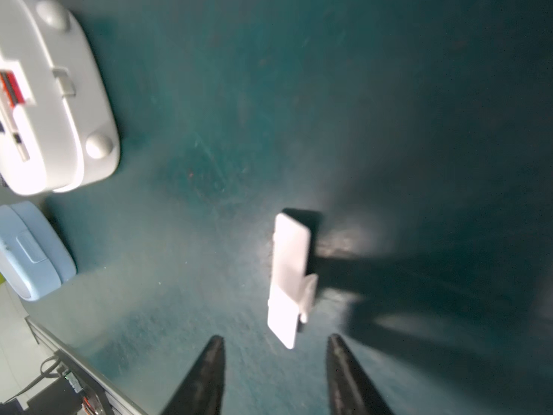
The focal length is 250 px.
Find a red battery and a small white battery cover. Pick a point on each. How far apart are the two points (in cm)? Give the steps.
Red battery: at (11, 87), depth ≈ 11.9 cm
Small white battery cover: at (288, 275), depth ≈ 10.6 cm
Gap in the image plane ≈ 15.3 cm
Depth gap = 11.9 - 10.6 = 1.3 cm
Distance = sqrt(gap in the image plane^2 + depth gap^2) = sqrt(15.3^2 + 1.3^2) = 15.4 cm
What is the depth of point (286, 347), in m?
0.12
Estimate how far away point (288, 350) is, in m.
0.13
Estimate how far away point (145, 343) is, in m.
0.23
